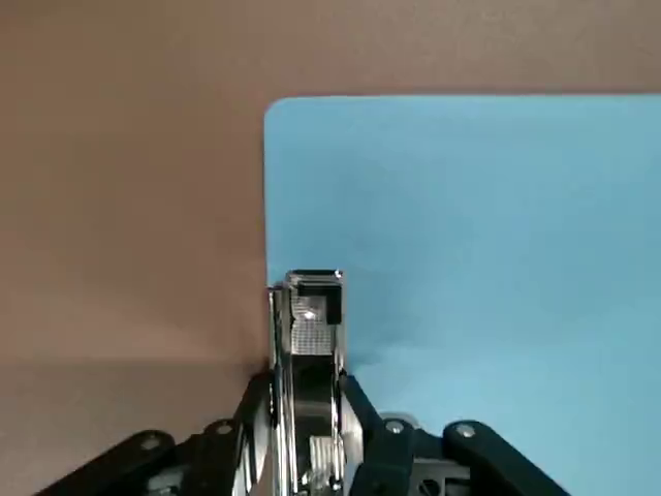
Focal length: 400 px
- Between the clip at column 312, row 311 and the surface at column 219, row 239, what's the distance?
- 4.4 centimeters
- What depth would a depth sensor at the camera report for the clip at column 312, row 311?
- 13.8 centimeters
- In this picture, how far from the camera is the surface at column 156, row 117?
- 14.2 centimeters
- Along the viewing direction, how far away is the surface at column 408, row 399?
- 15.7 centimeters
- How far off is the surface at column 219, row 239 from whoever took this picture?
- 14.8 centimeters
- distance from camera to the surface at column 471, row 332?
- 15.3 centimeters
